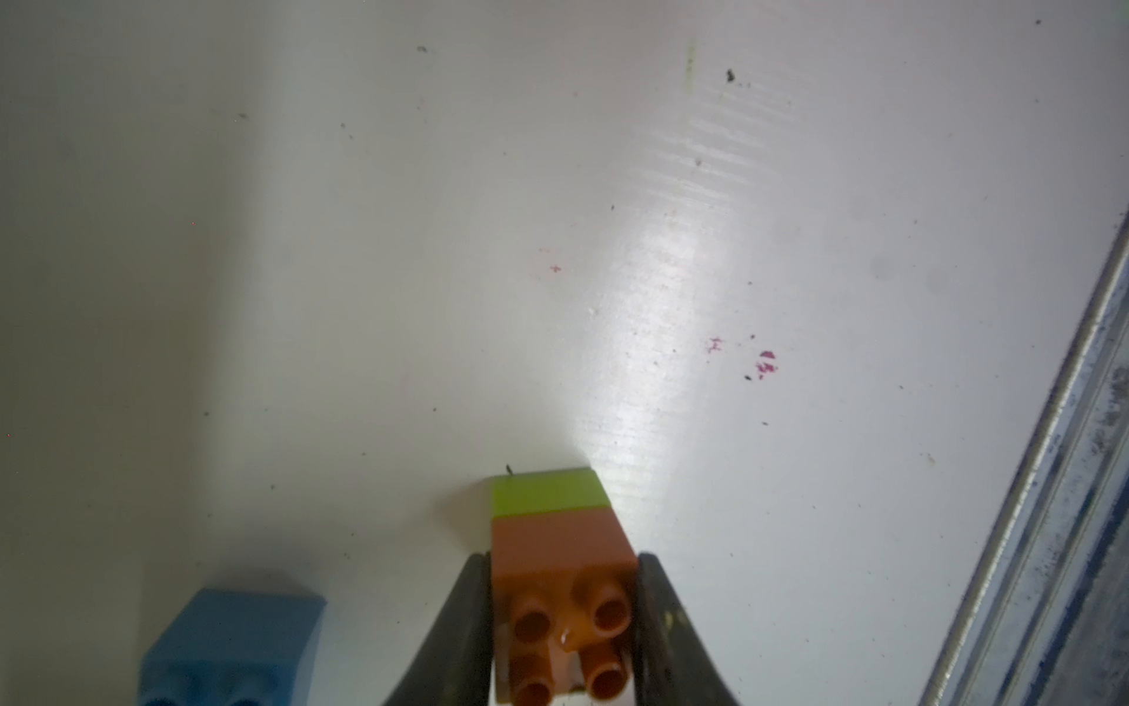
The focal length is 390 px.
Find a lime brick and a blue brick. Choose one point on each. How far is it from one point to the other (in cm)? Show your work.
Lime brick: pixel (547, 499), depth ≈ 10.1 cm
Blue brick: pixel (231, 642), depth ≈ 9.2 cm
Offset in the image plane ≈ 7.9 cm
Depth offset = 10.1 - 9.2 = 0.9 cm
Total distance = sqrt(offset in the image plane^2 + depth offset^2) = sqrt(7.9^2 + 0.9^2) = 8.0 cm
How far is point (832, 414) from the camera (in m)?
0.132
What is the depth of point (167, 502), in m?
0.092
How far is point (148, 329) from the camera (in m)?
0.084
